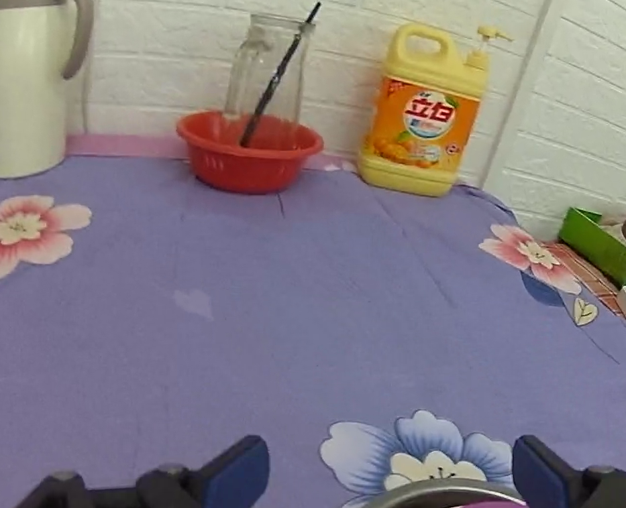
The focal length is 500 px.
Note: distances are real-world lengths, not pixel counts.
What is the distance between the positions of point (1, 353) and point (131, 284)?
12.6 centimetres

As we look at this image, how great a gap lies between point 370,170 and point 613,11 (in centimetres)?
54.7

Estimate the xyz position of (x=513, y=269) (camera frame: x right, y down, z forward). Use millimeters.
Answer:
(220, 14, 521)

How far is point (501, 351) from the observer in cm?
39.5

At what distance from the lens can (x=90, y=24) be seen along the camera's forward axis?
491 mm

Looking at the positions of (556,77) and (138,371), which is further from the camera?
(556,77)

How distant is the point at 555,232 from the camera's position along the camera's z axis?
0.94 meters

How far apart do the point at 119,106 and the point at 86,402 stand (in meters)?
0.51

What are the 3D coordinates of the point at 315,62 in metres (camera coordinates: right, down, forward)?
(-0.005, -0.279, 0.694)

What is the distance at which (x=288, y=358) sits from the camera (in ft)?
1.14

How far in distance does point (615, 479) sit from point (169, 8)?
708 millimetres

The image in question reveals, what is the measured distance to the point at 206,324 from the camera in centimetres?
36.3

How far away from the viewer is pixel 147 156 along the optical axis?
0.65m

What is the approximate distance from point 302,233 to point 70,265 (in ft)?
0.78

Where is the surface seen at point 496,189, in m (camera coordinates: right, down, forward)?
(0.327, -0.123, 0.859)

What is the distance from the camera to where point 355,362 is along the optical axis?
13.96 inches

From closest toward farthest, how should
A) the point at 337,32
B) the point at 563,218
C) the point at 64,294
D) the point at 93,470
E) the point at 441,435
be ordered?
the point at 93,470, the point at 441,435, the point at 64,294, the point at 337,32, the point at 563,218

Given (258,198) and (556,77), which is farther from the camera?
(556,77)

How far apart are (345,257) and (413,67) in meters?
0.30

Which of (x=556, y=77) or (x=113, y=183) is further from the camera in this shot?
(x=556, y=77)

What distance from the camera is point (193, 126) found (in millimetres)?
611

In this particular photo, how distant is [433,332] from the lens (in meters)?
0.41

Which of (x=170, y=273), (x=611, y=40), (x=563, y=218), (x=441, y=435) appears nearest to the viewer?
(x=441, y=435)
